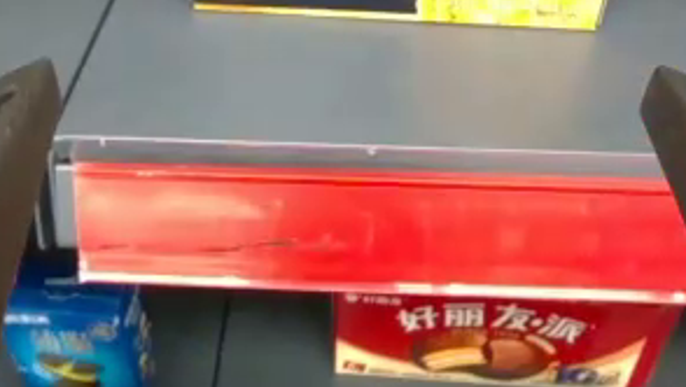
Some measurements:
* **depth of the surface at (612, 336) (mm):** 614
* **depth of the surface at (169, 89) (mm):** 269
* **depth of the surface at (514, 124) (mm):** 260
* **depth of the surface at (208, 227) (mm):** 252
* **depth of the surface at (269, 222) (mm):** 252
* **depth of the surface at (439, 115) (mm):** 263
